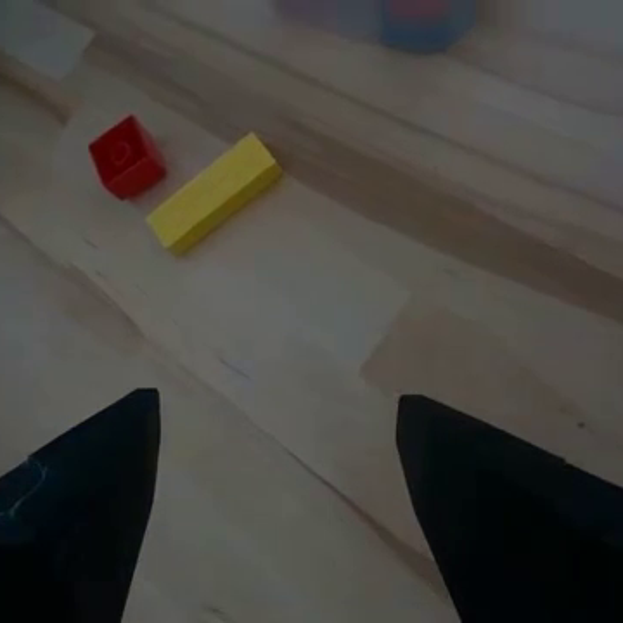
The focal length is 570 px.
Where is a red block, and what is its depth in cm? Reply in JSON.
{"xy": [128, 161], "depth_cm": 30.9}
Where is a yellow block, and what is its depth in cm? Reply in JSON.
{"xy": [244, 172], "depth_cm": 28.7}
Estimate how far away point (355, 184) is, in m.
0.278
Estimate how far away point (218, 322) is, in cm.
28.9
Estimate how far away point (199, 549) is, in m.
0.267
